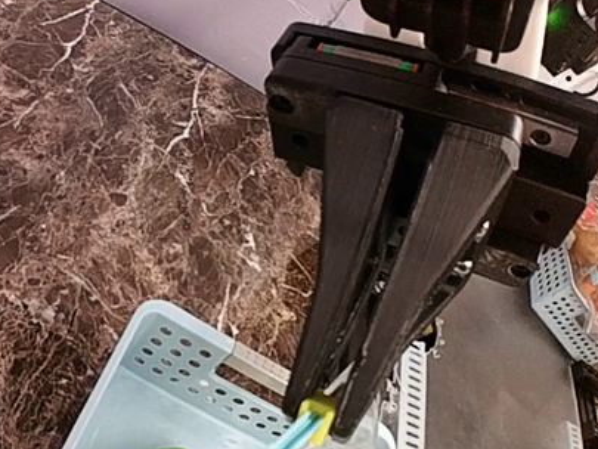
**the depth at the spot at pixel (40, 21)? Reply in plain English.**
Seen from the camera, the spot at pixel (40, 21) lies at a depth of 19.7 inches.

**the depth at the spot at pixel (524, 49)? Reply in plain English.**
Seen from the camera, the spot at pixel (524, 49) lies at a depth of 4.9 inches.

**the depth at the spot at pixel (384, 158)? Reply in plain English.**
Seen from the camera, the spot at pixel (384, 158) lies at a depth of 4.8 inches.

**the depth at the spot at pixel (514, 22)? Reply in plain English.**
Seen from the camera, the spot at pixel (514, 22) lies at a depth of 3.4 inches.

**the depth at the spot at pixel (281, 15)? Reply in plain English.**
Seen from the camera, the spot at pixel (281, 15) lies at a depth of 26.0 inches.

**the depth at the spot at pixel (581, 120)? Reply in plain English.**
Seen from the camera, the spot at pixel (581, 120) lies at a depth of 4.8 inches.

